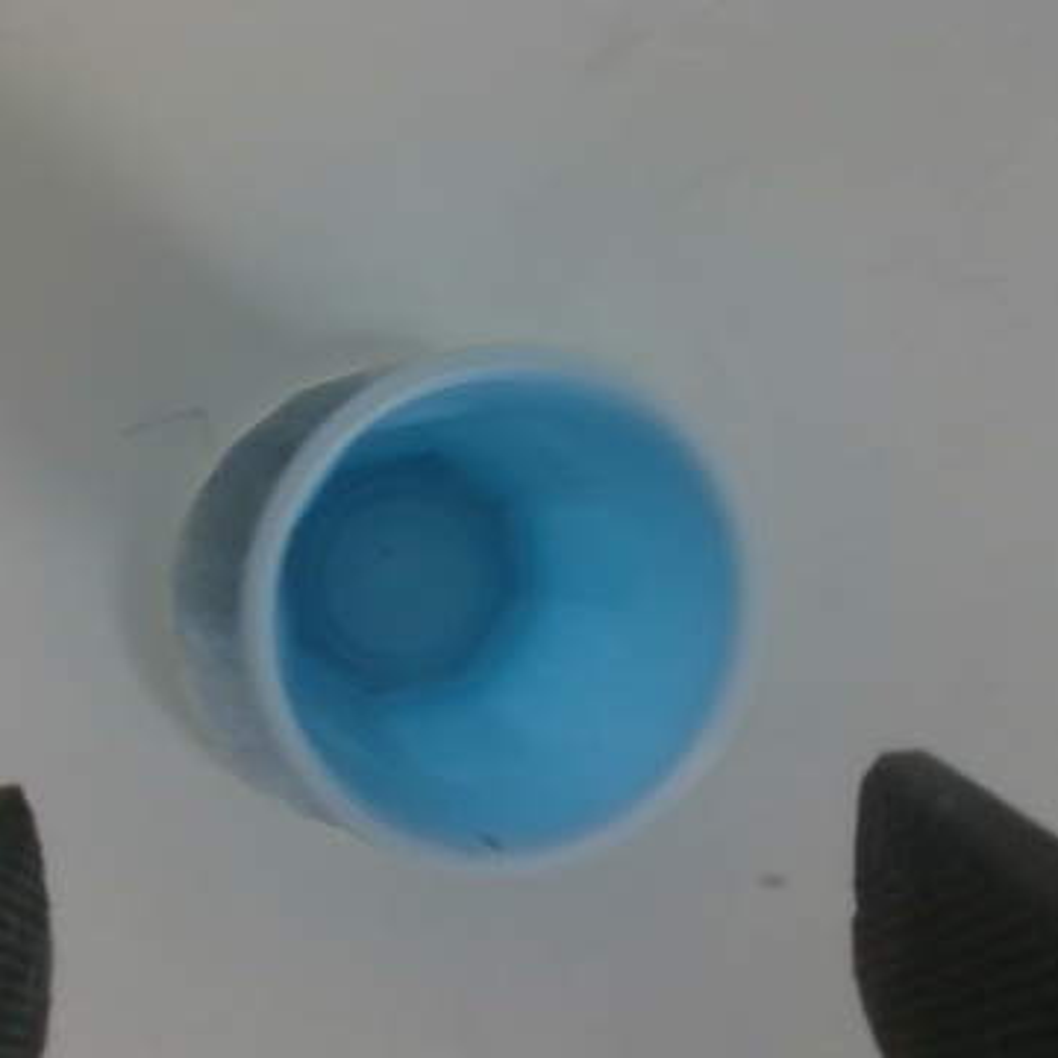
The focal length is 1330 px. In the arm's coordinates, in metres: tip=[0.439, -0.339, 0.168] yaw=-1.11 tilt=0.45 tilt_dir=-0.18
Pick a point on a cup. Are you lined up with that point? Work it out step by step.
Cup: at (462, 577)
Where the gripper would land: (239, 691)
Offset right in the image ~ 0.045 m
Offset up in the image ~ 0.020 m
Image right, in the arm's axes = (cos(yaw), sin(yaw)) = (cos(-1.11), sin(-1.11)) = (0.445, -0.896)
Image up, in the arm's axes = (-sin(yaw), cos(yaw)) = (0.896, 0.445)
Move = offset right * image right + offset up * image up = 0.045 * (0.445, -0.896) + 0.020 * (0.896, 0.445) = (0.038, -0.031) m
Goal = tip + move = (0.439, -0.339) + (0.038, -0.031) = (0.477, -0.370) m
Distance to move = sqrt(0.038**2 + (-0.031)**2) = 0.049 m
Lined up (within 0.02 m)? 0.049 >= 0.02, so no
